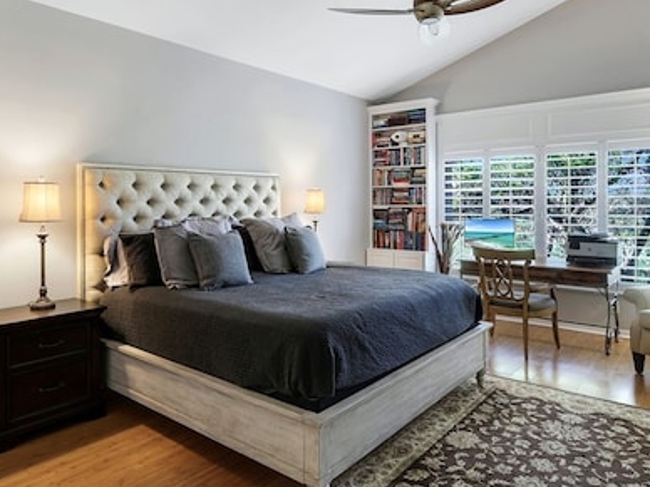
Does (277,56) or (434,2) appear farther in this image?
(277,56)

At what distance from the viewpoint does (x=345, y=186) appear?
227 inches

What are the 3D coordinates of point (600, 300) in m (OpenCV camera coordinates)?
(2.71, 0.54, 4.86)

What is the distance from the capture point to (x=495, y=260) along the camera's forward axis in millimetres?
4023

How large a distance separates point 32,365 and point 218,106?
2.53 meters

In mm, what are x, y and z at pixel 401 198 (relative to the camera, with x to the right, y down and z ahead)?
(920, -567, 5836)

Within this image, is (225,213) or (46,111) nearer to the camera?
(46,111)

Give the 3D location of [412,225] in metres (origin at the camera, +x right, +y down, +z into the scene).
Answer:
(1.05, -0.24, 5.78)

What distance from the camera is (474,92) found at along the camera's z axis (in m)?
5.40

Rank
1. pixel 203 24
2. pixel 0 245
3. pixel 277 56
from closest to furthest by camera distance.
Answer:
pixel 0 245, pixel 203 24, pixel 277 56

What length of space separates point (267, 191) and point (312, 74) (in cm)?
139

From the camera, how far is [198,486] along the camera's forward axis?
2321 mm

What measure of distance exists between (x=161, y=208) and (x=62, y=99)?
1.03m

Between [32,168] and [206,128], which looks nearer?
[32,168]

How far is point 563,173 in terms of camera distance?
4.94 meters

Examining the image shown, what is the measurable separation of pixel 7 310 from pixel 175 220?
4.28 ft

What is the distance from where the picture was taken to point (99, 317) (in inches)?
118

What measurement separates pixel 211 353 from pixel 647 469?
7.29 ft

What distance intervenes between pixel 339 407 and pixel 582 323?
12.4 ft

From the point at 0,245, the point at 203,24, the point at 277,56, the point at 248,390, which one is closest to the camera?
the point at 248,390

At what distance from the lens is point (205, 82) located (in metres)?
4.03

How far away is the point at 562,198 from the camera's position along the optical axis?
4963 millimetres

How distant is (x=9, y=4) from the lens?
9.20 feet
